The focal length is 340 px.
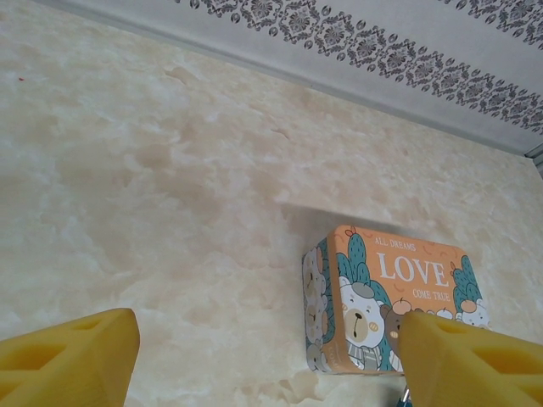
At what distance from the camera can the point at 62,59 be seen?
0.39 meters

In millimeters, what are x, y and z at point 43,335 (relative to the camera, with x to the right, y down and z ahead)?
(-50, 29, 74)

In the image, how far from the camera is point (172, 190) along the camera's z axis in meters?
0.36

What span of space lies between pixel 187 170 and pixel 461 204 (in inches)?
17.16

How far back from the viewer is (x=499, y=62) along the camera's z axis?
1.841ft

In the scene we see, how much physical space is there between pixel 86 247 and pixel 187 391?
0.500 feet

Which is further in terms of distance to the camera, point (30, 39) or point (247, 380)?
point (30, 39)

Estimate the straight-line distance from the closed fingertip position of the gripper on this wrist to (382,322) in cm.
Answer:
22.5

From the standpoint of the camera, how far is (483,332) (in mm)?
77

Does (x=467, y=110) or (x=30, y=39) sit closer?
(x=30, y=39)

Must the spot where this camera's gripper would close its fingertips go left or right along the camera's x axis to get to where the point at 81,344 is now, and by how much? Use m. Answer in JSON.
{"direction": "left", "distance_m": 0.040}

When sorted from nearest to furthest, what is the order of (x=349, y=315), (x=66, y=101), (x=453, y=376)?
(x=453, y=376) → (x=349, y=315) → (x=66, y=101)

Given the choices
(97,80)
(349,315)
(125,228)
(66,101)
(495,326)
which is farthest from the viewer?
(495,326)

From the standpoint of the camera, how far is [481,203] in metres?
0.56

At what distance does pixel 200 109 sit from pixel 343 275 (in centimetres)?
27.4

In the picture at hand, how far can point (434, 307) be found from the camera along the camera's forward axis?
0.32 metres

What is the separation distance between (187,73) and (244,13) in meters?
0.13

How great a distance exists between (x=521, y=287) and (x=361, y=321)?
36.8 centimetres

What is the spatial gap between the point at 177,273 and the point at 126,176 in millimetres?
116

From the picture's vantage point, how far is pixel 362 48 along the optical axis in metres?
0.53

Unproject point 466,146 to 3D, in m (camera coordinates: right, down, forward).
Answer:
(0.385, -0.115, 0.636)

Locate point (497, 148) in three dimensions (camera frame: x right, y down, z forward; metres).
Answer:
(0.517, -0.128, 0.737)

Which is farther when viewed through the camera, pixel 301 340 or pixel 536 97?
pixel 536 97

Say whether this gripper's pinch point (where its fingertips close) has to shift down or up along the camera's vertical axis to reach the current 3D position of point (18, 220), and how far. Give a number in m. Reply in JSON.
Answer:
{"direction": "up", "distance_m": 0.022}

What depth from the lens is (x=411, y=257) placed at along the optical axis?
33.6 centimetres

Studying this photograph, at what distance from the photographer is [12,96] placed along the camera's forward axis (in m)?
0.34

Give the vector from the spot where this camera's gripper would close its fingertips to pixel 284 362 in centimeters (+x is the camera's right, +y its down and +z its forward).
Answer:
(1.7, 11.2, 21.8)
